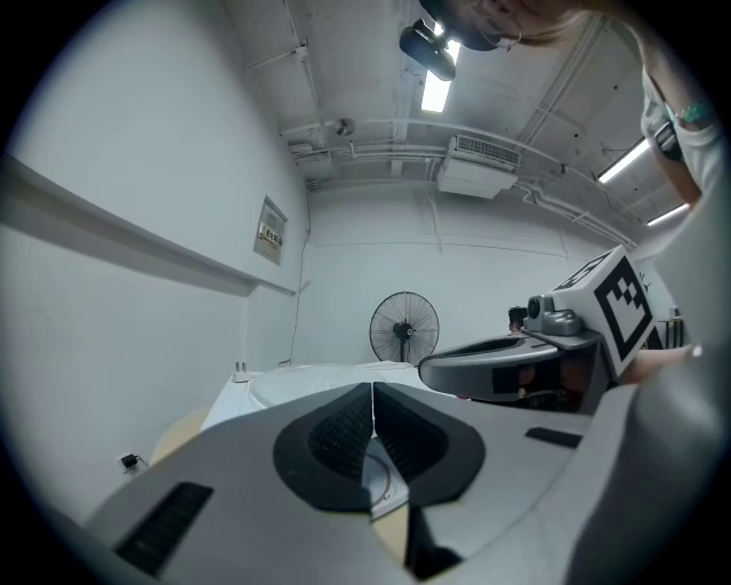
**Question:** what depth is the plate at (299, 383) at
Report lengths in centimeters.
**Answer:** Close to 30.9 centimeters.

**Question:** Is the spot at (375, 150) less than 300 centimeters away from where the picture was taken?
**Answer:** Yes.

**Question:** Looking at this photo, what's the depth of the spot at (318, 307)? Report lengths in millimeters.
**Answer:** Around 1955 millimeters.

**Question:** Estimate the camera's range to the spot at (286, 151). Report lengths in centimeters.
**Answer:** Somewhere near 145.8 centimeters.

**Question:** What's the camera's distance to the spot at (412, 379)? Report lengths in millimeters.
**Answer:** About 358 millimeters from the camera.

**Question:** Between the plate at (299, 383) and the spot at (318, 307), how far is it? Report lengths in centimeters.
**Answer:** The distance is about 171.1 centimeters.

